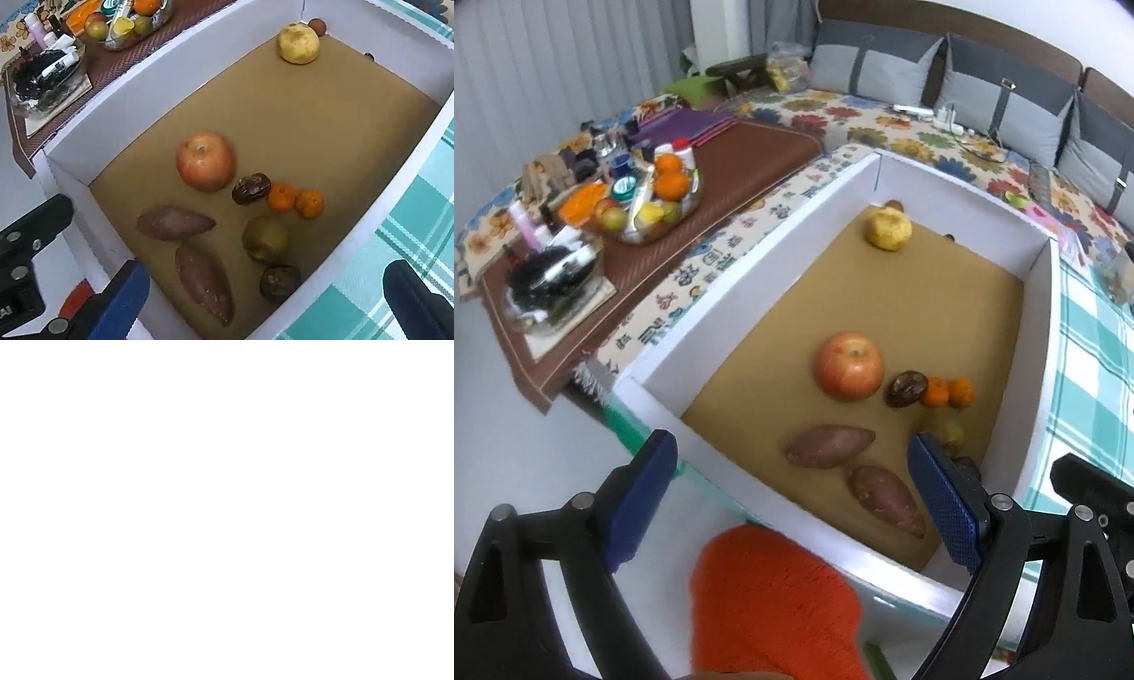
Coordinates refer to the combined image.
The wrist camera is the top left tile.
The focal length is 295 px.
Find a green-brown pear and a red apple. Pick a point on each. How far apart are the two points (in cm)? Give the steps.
Green-brown pear: pixel (265, 237), depth ≈ 27.8 cm
Red apple: pixel (206, 160), depth ≈ 30.6 cm
Gap in the image plane ≈ 9.8 cm
Depth gap = 30.6 - 27.8 = 2.8 cm
Straight-line distance = sqrt(gap in the image plane^2 + depth gap^2) = sqrt(9.8^2 + 2.8^2) = 10.2 cm
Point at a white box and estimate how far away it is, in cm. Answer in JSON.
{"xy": [403, 181], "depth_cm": 23.3}
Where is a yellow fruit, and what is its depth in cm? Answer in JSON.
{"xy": [299, 43], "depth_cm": 38.4}
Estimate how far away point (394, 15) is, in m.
0.336
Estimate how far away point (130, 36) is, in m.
0.568
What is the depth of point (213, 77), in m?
0.425
